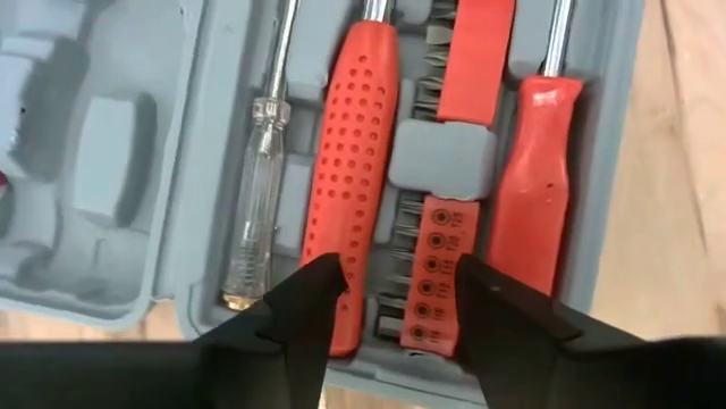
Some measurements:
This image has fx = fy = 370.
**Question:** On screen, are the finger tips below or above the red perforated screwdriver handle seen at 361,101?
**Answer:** below

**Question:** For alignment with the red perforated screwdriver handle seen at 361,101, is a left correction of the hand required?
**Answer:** yes

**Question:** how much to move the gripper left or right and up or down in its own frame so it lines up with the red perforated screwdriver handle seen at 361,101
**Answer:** left by 1.2 cm; up by 4.8 cm

